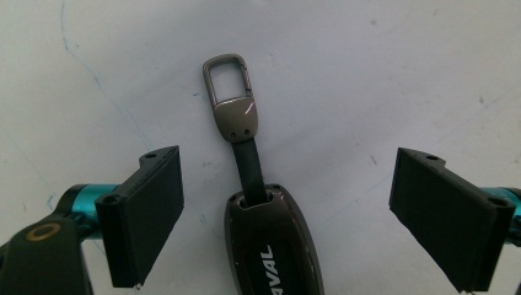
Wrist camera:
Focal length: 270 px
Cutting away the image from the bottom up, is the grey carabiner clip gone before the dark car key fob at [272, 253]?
no
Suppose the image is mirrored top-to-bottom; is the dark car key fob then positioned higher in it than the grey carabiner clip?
yes
